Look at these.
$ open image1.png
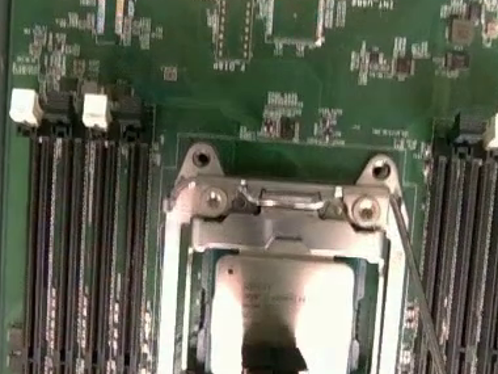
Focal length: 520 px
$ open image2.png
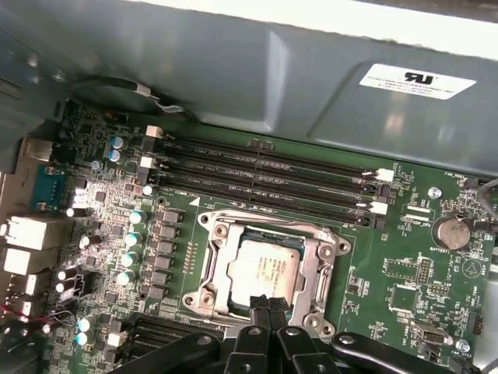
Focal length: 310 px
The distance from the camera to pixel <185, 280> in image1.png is 16 cm.
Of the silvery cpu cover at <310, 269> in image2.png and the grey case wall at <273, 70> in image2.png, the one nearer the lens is the grey case wall.
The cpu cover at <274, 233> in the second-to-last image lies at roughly 16 cm from the camera.
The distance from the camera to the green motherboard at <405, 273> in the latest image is 20 cm.
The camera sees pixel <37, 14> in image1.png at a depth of 16 cm.
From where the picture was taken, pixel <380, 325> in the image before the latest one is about 17 cm away.
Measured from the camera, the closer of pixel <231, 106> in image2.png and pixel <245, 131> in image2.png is pixel <231, 106> in image2.png.
